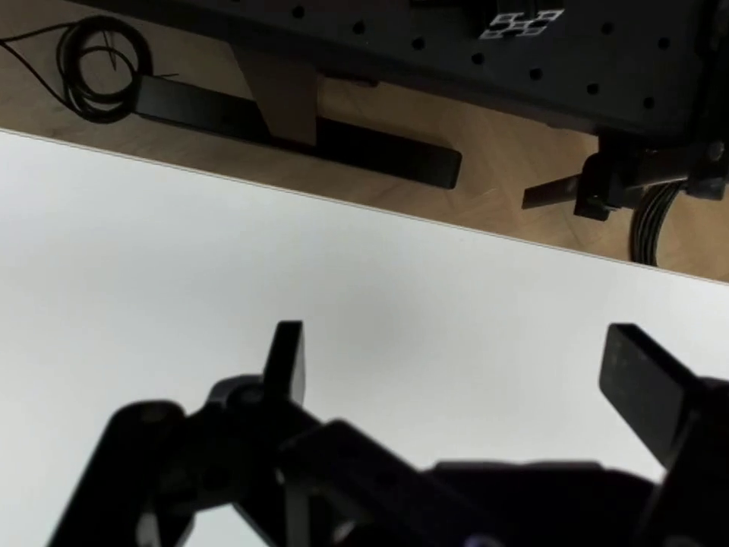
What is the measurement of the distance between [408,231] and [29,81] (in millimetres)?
992

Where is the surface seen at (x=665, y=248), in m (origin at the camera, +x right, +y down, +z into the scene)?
(0.586, -0.049, 1.101)

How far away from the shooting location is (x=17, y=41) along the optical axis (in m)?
1.003

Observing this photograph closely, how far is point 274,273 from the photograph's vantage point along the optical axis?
1.051 feet

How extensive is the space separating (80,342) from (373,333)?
16.8 centimetres

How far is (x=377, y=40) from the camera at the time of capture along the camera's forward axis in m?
0.271

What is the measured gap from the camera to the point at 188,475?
108mm

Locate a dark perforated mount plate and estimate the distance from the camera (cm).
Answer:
(440, 45), 27.3 cm

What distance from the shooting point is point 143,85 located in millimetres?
998

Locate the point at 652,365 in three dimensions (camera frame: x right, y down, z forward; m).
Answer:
(0.069, 0.022, 0.135)

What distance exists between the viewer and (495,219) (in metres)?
1.092

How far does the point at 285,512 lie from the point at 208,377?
0.773ft

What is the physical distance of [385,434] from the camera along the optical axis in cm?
33.3

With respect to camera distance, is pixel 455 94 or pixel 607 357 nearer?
pixel 607 357

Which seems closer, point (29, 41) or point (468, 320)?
point (468, 320)

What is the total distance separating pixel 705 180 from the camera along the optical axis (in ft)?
0.860

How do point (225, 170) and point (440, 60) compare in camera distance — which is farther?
point (225, 170)

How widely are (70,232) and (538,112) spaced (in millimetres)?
265
